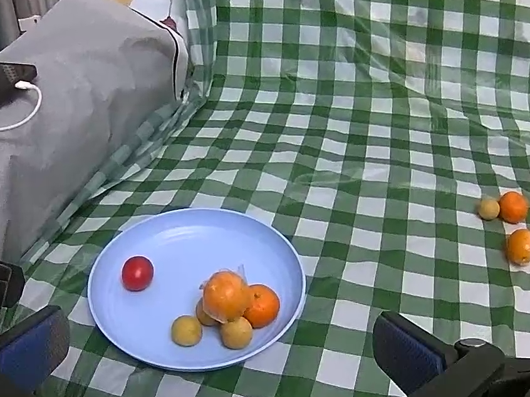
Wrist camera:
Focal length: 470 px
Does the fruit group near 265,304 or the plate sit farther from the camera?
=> plate
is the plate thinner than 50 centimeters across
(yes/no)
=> yes
